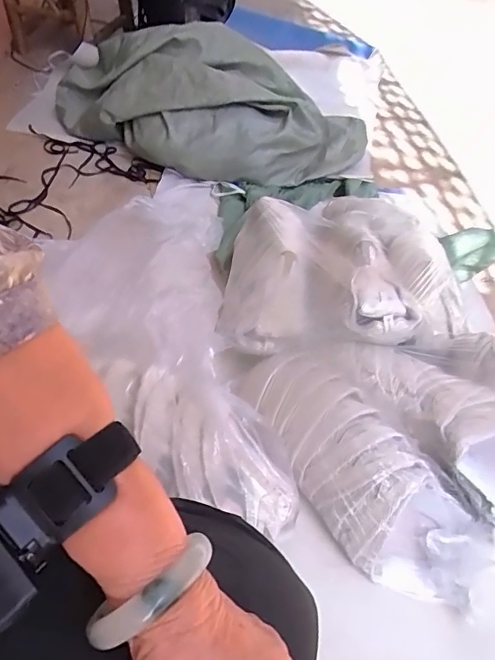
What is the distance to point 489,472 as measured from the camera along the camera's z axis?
2.186 ft

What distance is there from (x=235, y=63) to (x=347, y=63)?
0.755m

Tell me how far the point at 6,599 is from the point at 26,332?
0.382ft

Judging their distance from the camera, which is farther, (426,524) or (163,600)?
(426,524)

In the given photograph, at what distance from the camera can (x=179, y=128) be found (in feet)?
3.775

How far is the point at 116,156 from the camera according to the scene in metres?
1.279

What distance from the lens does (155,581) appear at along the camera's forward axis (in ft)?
0.680

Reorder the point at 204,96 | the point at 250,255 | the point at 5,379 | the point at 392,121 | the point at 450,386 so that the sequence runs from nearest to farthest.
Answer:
the point at 5,379 < the point at 450,386 < the point at 250,255 < the point at 204,96 < the point at 392,121

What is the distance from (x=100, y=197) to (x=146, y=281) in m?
0.535

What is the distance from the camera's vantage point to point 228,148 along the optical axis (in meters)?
1.131

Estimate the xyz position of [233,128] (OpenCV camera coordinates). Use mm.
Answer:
(-32, -465, 1094)

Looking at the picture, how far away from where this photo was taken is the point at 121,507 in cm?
21.2

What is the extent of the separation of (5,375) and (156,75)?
1190 millimetres

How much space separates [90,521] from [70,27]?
1714 millimetres

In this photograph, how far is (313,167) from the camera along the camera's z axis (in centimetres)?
125.2

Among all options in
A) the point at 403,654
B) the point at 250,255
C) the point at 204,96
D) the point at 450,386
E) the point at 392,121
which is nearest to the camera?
the point at 403,654

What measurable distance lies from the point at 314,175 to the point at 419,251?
0.502 metres

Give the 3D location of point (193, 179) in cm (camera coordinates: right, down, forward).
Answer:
(-13.8, -38.4, 121.1)

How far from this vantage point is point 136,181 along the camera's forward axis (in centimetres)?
119.8

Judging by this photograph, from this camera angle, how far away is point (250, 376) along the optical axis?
799 millimetres

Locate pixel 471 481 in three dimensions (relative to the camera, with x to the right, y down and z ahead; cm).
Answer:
(30.5, 20.6, 64.6)

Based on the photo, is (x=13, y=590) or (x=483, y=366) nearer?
(x=13, y=590)

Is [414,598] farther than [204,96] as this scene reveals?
No
